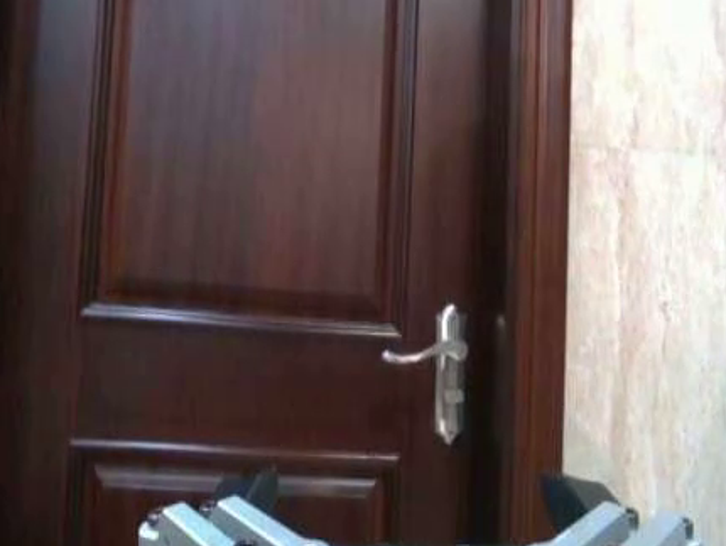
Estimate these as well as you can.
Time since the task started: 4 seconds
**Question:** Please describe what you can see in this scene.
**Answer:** A dark reddish-brown wooden door with raised panels fills most of the view, with a silver lever handle on its right side. To the right of the door frame is a pale beige wall with a stone-like pattern. Parts of a gripper in silver and black show along the bottom edge.

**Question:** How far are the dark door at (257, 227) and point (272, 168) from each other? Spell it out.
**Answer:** three inches

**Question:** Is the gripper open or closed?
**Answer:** It is open.

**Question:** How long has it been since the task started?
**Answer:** It has been 4 seconds since the task started.

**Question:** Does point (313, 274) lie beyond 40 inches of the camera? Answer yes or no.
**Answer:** no

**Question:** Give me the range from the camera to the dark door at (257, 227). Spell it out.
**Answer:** thirty-one inches

